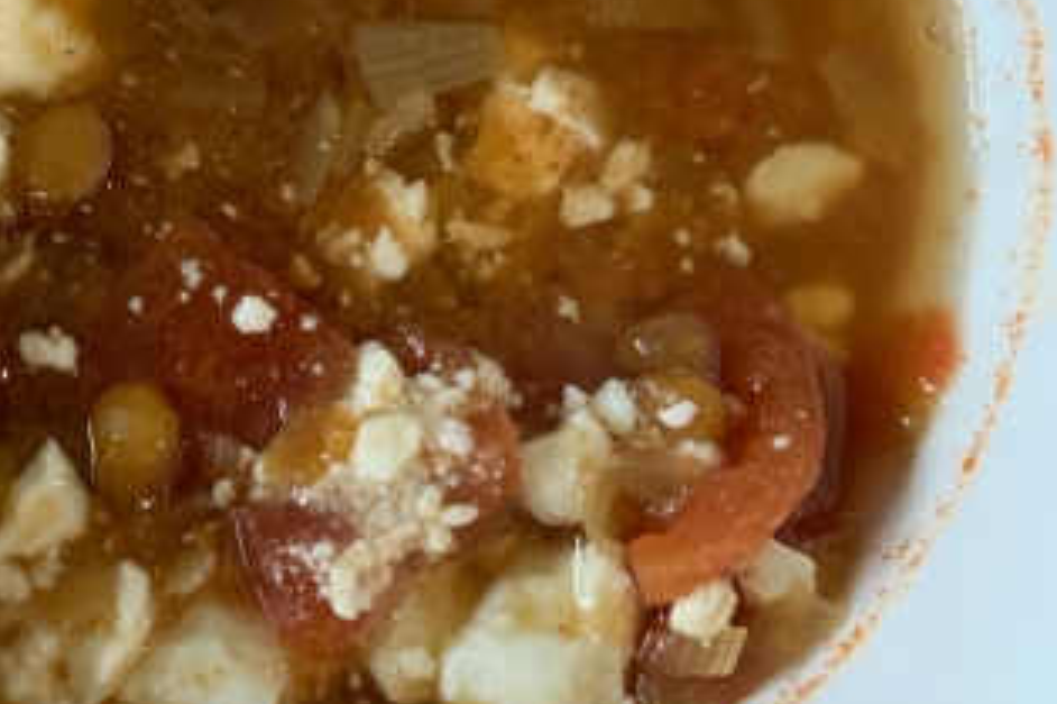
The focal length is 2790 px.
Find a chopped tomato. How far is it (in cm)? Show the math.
Position in the image: (755, 449)
Opposite edges: (664, 604), (789, 318)
Apparent size = sqrt((789 - 664)^2 + (604 - 318)^2) = 312 px
Actual size: about 2.7 cm
Distance = focal length * actual size / apparent size = 2790 * 2.7 / 312 = 24.1 cm
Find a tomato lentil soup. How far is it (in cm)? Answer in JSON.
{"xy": [183, 170], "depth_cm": 24.3}
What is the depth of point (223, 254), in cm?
23.9
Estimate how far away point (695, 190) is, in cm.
24.7
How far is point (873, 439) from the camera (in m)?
0.245
